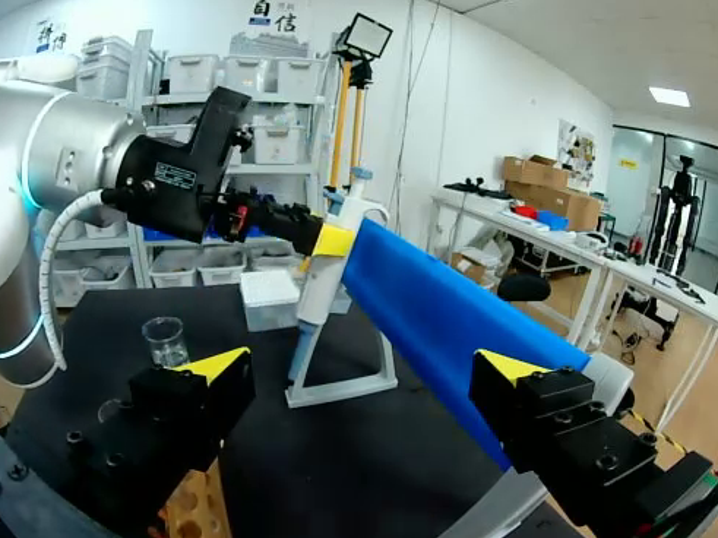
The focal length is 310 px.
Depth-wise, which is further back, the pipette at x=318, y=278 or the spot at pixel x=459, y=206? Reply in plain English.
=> Of the two, the pipette at x=318, y=278 and the spot at pixel x=459, y=206, the farther is the spot at pixel x=459, y=206.
